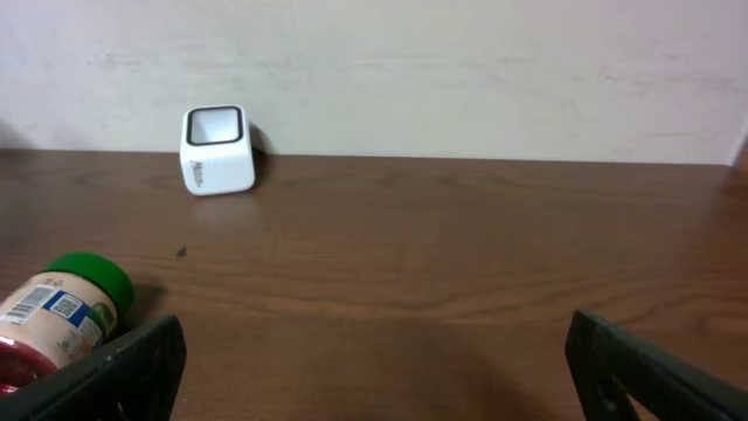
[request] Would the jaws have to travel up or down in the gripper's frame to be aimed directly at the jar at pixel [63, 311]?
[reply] Down
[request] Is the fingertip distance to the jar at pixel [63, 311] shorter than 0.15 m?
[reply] No
